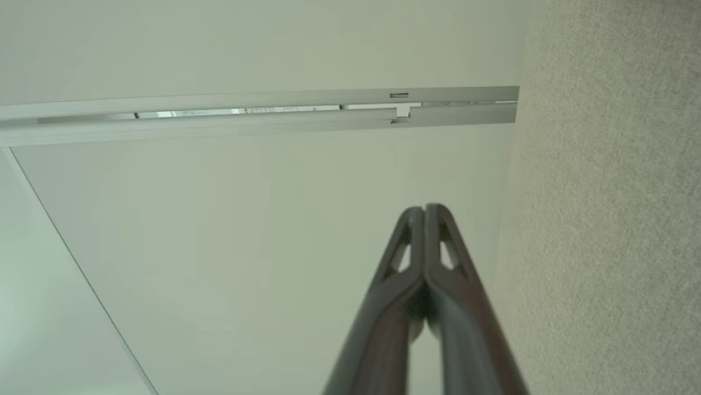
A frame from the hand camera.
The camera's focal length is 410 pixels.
Question: how far away is the spot at pixel column 264, row 65 from the camera in this shot
Report lengths in centimeters.
Answer: about 56.9 cm

Question: How long would a straight line from the spot at pixel column 264, row 65 to the spot at pixel column 76, row 124 be (centimeters)?
Answer: about 29.3 cm

Question: I need to know which is nearer the camera, the spot at pixel column 600, row 255 or the spot at pixel column 692, row 83.
Answer: the spot at pixel column 692, row 83

Question: Say the depth of the spot at pixel column 79, row 149. Report lengths in centimeters.
Answer: about 66.2 cm

Question: Which is more close to camera, the spot at pixel column 76, row 124 or the spot at pixel column 191, row 263?
Answer: the spot at pixel column 76, row 124

Question: the spot at pixel column 20, row 207 further than 200 cm from cam
Answer: no

Question: What's the distance between the spot at pixel column 191, row 263 and the spot at pixel column 79, row 149 (centimeters)?
Answer: about 25.2 cm

